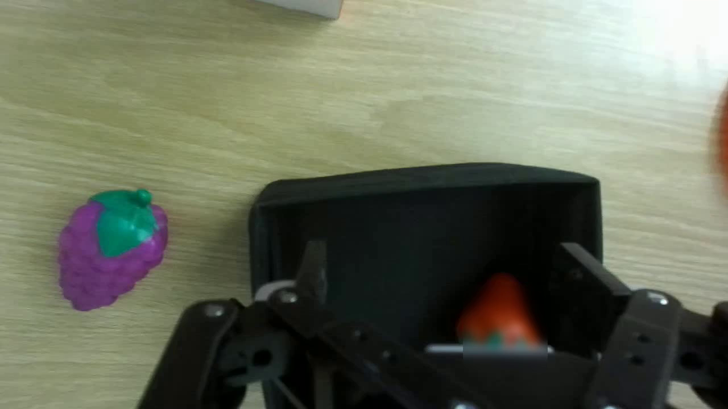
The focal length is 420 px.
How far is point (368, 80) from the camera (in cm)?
24.0
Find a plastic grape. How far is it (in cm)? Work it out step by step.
Location: (107, 255)
Edge pixels: (60, 284), (157, 206)
Apparent span = sqrt((157 - 60)^2 + (284 - 206)^2) = 124 px
Actual span: about 6.2 cm
Depth = focal length * actual span / apparent span = 420 * 6.2 / 124 = 21.0 cm
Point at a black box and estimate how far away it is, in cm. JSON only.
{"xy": [433, 177], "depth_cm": 21.4}
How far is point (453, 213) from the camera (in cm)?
25.4
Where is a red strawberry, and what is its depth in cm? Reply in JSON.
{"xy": [500, 312], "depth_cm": 24.2}
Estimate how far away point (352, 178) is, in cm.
23.4
